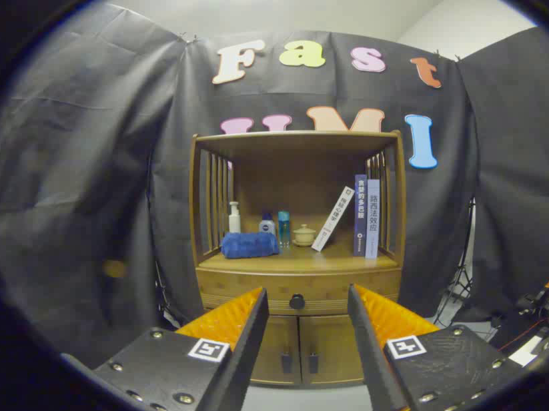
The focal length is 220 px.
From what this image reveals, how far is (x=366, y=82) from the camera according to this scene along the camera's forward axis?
817mm

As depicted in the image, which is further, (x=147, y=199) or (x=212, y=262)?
(x=147, y=199)

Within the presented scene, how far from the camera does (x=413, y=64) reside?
78.9 centimetres

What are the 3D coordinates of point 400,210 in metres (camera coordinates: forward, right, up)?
(0.491, 0.319, -0.014)

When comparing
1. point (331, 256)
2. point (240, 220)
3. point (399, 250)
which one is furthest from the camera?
point (240, 220)

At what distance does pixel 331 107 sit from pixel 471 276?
4.668ft

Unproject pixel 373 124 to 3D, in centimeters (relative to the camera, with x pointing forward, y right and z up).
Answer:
(83.0, 42.1, 41.8)

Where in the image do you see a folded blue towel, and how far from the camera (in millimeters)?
(249, 245), 639 millimeters

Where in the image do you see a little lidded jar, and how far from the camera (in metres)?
(304, 235), 0.766 metres

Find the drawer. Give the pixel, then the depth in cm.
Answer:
(298, 298), 48.2 cm

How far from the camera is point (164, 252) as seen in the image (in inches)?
33.38

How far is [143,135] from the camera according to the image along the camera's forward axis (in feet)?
2.438

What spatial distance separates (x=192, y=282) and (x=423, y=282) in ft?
3.927

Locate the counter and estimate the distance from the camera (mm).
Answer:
[338, 262], 562 mm

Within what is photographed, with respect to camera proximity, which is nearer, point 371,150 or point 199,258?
point 199,258

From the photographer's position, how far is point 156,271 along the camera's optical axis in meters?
0.801

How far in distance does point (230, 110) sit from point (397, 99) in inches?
31.05

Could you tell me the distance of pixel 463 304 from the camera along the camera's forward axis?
3.066ft

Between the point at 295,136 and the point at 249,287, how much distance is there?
45.8 centimetres

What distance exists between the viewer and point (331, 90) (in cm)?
82.7

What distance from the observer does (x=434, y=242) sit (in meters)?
0.884

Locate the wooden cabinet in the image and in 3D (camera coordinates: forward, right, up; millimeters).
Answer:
[298, 330], at (518, 51, -405)
